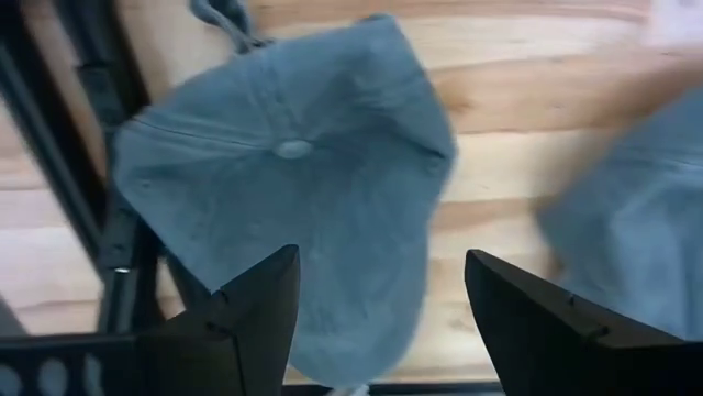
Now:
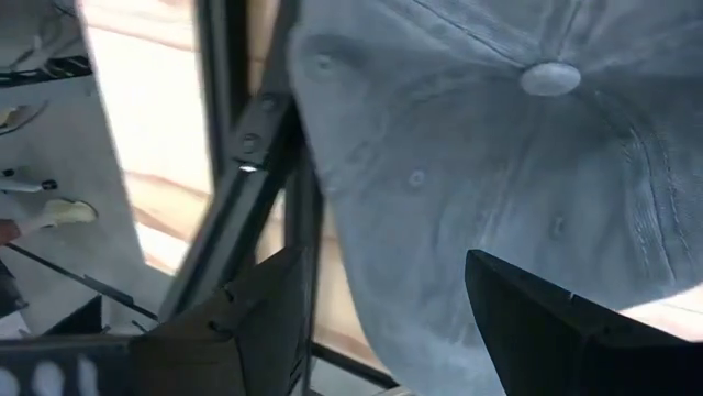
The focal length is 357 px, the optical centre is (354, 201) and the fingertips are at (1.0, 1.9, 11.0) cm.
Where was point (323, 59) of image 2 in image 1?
[145, 182]
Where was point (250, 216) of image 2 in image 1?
[136, 302]
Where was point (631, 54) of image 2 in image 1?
[324, 125]
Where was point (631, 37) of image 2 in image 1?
[318, 117]
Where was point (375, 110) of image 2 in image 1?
[197, 200]
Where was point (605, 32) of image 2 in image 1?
[303, 118]
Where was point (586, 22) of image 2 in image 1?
[287, 118]
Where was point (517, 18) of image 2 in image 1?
[250, 125]
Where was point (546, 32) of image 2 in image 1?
[271, 127]
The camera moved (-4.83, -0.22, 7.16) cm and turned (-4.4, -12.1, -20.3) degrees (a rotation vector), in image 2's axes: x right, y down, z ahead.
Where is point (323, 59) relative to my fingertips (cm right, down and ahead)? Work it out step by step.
Match in image 1: (145, 182)
Lens distortion: small
With the camera's turn undone = (145, 182) rotated by (4.4, 12.1, 20.3) degrees = (255, 104)
Disparity in x = 255 − 323 = -68 px
Pixels from centre = 255 − 354 = -99 px
Depth = (focal length × move right − pixels from centre × move ahead) ÷ disparity = (357 × (-4.83) − (-99) × 7.16) ÷ (-68) = (-1724.31 − (-708.84)) ÷ (-68) = -1015.47 ÷ (-68) = 14.9 cm
Right of the camera = (x − centre x) × depth ÷ focal length = (323 − 354) × 14.9 ÷ 357 = -1.3 cm
Down from the camera = (y − centre y) × depth ÷ focal length = (59 − 201) × 14.9 ÷ 357 = -5.9 cm
From the fingertips = (right, down, depth) − fingertips = (-1.3, -5.9, 14.9) − (1.0, 1.9, 11.0) = (-2.3, -7.8, 3.9) cm
Between the fingers? no
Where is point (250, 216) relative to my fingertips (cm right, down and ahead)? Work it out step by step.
Match in image 1: (136, 302)
Lens distortion: small, but the point shifts too little to triangulate reliably
Estimated depth ≈ 18.1 cm
Right of the camera = (x − centre x) × depth ÷ focal length = (250 − 354) × 18.1 ÷ 357 = -5.3 cm
Down from the camera = (y − centre y) × depth ÷ focal length = (216 − 201) × 18.1 ÷ 357 = 0.8 cm
From the fingertips = (right, down, depth) − fingertips = (-5.3, 0.8, 18.1) − (1.0, 1.9, 11.0) = (-6.3, -1.1, 7.1) cm
Between the fingers? no
